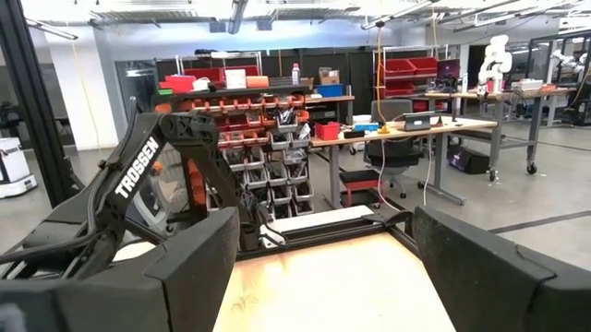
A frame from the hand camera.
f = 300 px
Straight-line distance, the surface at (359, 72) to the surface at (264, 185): 3.39 m.
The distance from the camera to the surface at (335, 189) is 2.84 m.
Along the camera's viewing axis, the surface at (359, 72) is 4.97 m out.
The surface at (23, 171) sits 3.81 m from the camera.
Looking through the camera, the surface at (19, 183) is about 3.77 m away.
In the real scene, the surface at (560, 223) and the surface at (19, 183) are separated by 5.84 m, point to point.
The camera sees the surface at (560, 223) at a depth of 2.40 m.
